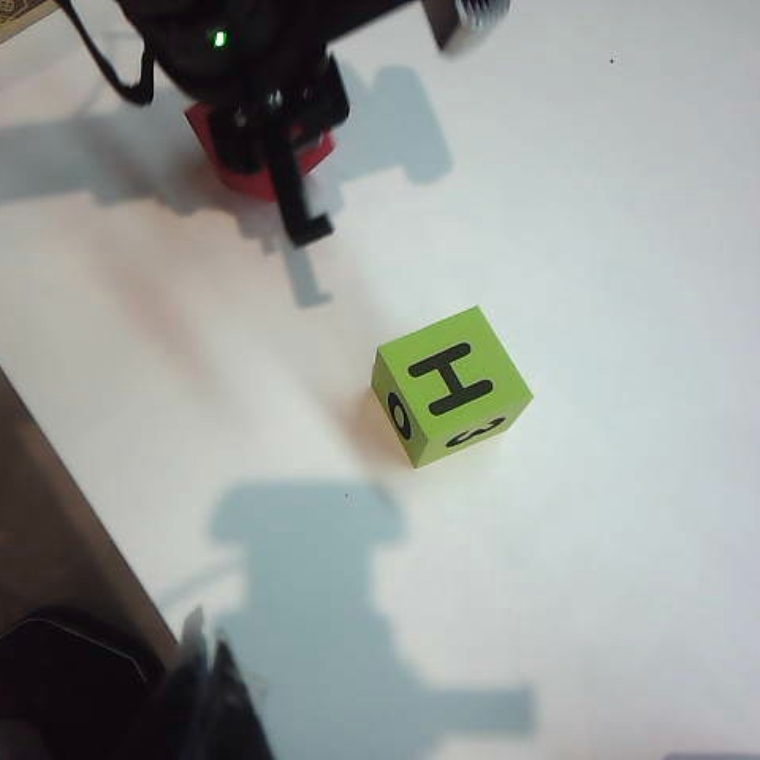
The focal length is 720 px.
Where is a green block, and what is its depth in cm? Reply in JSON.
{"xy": [448, 387], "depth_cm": 32.1}
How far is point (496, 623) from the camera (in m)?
0.330
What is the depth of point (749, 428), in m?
0.354
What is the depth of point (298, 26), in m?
0.261
